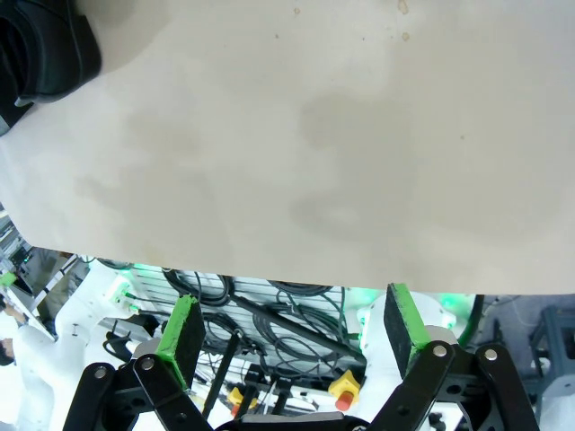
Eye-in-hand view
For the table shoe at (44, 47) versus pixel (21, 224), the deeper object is pixel (21, 224).
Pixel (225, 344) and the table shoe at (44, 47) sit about 85.0cm from each other.
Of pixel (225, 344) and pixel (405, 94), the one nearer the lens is pixel (405, 94).
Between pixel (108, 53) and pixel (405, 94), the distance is 29.6cm.
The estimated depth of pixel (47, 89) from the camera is 23.3cm.
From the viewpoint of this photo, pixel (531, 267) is 26.9cm away.
